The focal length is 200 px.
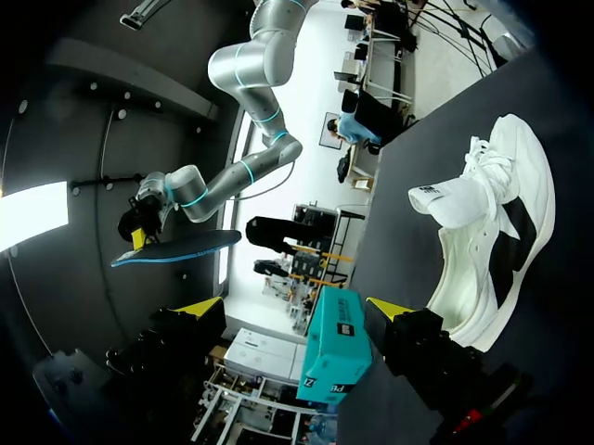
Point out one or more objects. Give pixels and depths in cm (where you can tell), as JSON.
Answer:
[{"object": "teal shoebox", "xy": [334, 357], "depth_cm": 42.8}, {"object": "insole", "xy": [177, 249]}]

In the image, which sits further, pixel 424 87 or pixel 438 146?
pixel 424 87

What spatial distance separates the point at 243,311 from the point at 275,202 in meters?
2.247

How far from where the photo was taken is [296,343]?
3174 millimetres

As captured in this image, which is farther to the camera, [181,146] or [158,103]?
[181,146]

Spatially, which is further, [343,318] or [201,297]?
[201,297]

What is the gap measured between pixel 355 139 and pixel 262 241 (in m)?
1.742

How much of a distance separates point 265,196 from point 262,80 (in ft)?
10.186

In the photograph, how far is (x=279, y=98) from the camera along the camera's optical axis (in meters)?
2.976

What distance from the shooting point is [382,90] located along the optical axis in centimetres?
242.2

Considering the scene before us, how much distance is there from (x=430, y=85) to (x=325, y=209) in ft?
7.988

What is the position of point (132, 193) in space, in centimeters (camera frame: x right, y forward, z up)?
(-202.3, 178.1, 42.3)

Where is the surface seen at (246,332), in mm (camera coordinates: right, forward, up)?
(-903, 3168, -1937)

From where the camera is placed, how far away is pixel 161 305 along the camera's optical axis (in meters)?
2.697

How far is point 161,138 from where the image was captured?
6.802 ft

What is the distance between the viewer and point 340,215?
278.5 centimetres

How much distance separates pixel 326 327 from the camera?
545 mm

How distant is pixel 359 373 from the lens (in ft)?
1.412
